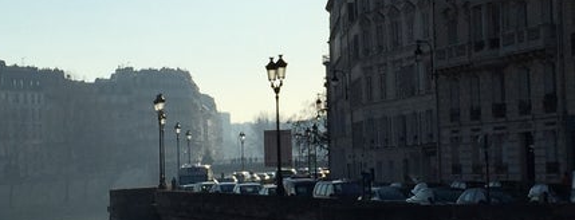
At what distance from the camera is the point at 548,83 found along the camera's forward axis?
216 feet

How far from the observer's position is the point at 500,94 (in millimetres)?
70231

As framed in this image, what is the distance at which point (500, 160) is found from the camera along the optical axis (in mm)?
70817

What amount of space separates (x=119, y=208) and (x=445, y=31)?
1800 centimetres

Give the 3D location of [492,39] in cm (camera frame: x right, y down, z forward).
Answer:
(920, -316, 6942)

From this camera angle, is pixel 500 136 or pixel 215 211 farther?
pixel 500 136

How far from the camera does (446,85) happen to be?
76.2 m

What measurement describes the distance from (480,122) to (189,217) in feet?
51.7

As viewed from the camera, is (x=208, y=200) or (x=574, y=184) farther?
(x=208, y=200)

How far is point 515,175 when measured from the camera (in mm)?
69116

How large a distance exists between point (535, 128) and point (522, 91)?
2098mm

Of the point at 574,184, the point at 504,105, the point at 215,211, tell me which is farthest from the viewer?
the point at 504,105

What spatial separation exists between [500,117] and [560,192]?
16.9 m

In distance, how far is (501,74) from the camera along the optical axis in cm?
6991

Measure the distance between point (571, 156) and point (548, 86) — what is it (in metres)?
3.41

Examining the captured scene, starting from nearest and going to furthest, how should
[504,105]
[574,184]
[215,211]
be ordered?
1. [574,184]
2. [215,211]
3. [504,105]

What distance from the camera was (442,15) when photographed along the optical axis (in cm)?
7553

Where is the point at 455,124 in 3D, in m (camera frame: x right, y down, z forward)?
(8.16, 0.69, 75.49)

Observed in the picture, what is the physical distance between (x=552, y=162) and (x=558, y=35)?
579 cm

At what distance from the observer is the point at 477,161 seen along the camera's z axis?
7316 cm

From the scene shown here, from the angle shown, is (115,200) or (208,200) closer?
(208,200)

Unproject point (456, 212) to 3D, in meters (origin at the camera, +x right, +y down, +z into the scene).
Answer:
(3.73, 2.26, 34.21)

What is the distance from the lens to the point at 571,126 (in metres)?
63.7
